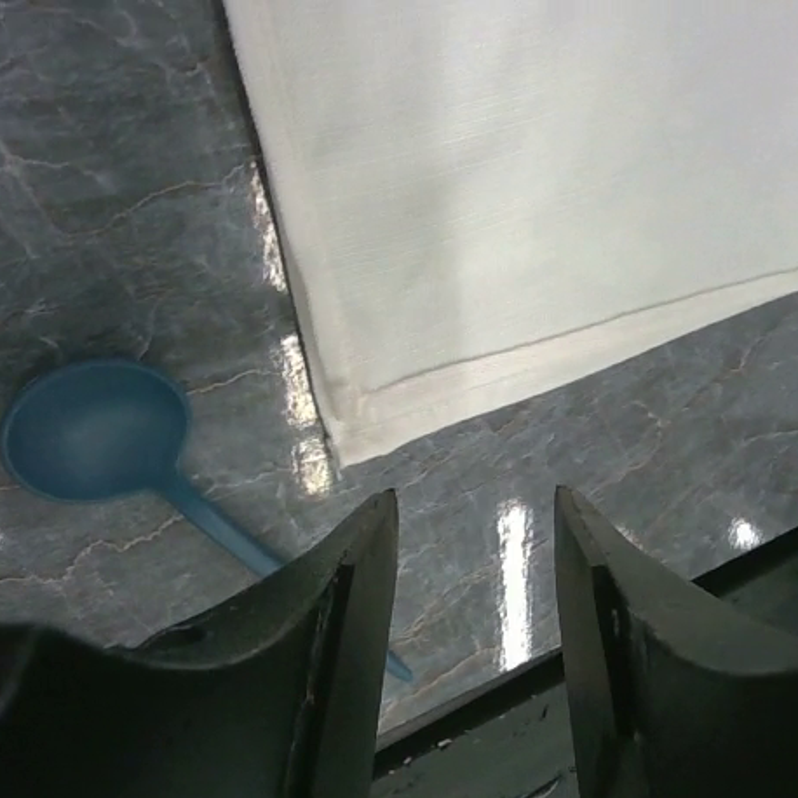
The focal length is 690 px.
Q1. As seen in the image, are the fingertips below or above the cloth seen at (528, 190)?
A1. In the image, the fingertips are below the cloth seen at (528, 190).

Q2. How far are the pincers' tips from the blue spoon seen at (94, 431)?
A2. The distance from the fingertips to the blue spoon seen at (94, 431) is 9.2 cm.

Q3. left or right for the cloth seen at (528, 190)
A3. To grasp the cloth seen at (528, 190), the jaws have to slide right.

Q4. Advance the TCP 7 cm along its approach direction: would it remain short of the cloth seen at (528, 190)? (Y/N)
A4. Y

